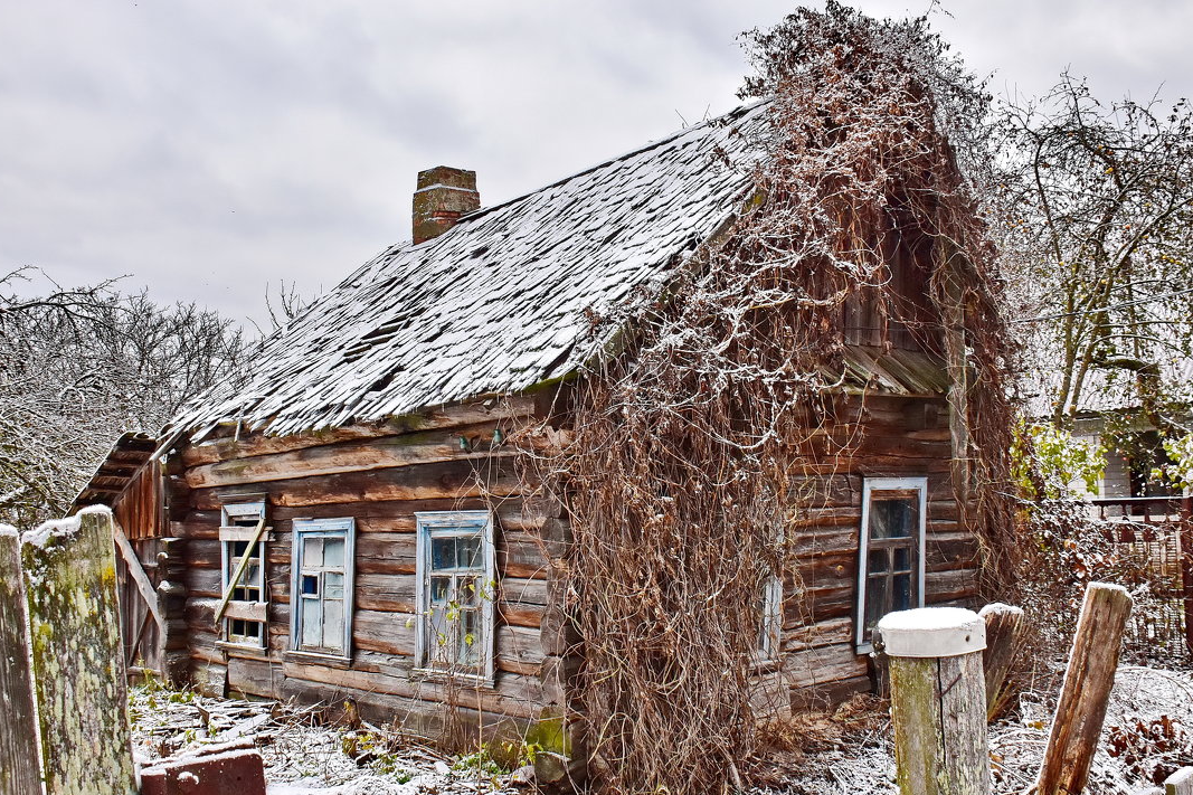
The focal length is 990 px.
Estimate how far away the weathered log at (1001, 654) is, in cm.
270.9
